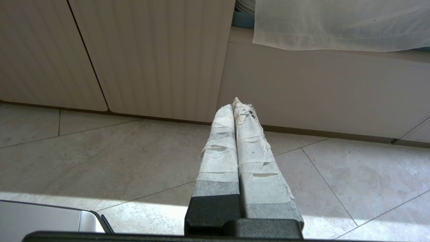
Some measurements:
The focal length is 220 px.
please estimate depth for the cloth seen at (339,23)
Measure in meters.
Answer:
The depth is 0.62 m.
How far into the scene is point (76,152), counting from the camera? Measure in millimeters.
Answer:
The depth is 787 mm.
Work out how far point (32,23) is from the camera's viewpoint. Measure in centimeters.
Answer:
I'd say 58 cm.
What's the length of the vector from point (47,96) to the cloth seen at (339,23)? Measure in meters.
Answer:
Best guess: 1.03 m.
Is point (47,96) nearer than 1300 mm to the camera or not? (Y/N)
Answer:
Y
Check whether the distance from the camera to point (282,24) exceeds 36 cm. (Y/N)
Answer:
Y
